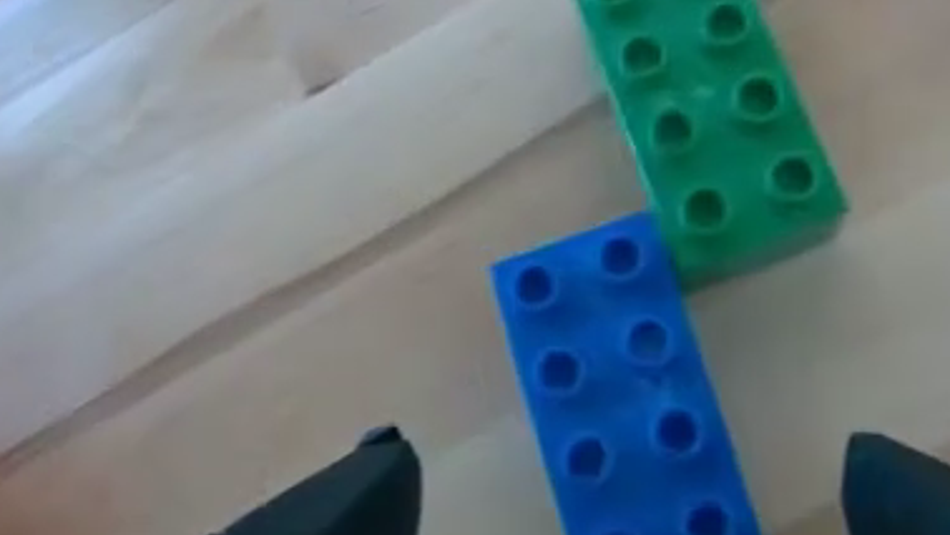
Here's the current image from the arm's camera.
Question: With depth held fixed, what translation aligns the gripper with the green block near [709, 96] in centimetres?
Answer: Go 1.6 centimeters to the right and 4.4 centimeters up.

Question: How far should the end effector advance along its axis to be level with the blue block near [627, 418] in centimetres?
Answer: Around 2.9 centimeters forward.

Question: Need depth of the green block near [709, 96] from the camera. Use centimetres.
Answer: That's 14.8 centimeters.

